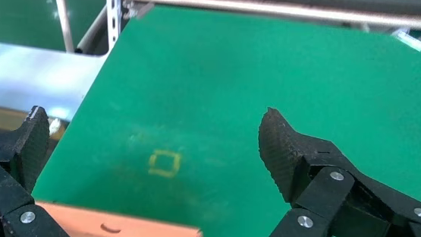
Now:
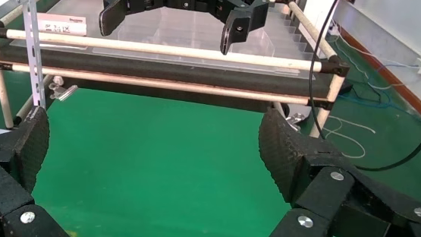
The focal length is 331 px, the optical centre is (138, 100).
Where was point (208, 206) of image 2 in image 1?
[332, 133]
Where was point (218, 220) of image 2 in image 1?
[347, 148]
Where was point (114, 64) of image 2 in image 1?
out of view
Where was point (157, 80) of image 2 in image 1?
[241, 1]
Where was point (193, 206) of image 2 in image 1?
[313, 132]
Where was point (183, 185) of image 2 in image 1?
[296, 109]
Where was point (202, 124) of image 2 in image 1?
[309, 44]
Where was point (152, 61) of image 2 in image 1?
out of view
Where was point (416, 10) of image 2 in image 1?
out of view
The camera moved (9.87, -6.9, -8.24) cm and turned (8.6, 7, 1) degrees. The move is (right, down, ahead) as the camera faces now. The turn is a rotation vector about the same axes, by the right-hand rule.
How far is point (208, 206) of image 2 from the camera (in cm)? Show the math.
Match in image 1: (332, 133)
Lens distortion: small
Without the rotation = (332, 133) rotated by (-8.6, -7, -1) degrees = (286, 178)
Parallax in x = 286 - 208 = 78 px
Pixels from centre = 286 - 138 = 148 px
Depth = (focal length * move right - pixels from centre * move ahead) / parallax = (331 * 9.87 - 148 * (-8.24)) / 78 = (3266.97 - (-1219.52)) / 78 = 4486.49 / 78 = 57.5 cm
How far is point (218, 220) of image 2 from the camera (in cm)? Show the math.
Match in image 1: (347, 148)
Lens distortion: small
Without the rotation = (347, 148) rotated by (-8.6, -7, -1) degrees = (301, 192)
Parallax in x = 301 - 218 = 83 px
Pixels from centre = 301 - 138 = 163 px
Depth = (focal length * move right - pixels from centre * move ahead) / parallax = (331 * 9.87 - 163 * (-8.24)) / 83 = (3266.97 - (-1343.12)) / 83 = 4610.09 / 83 = 55.5 cm
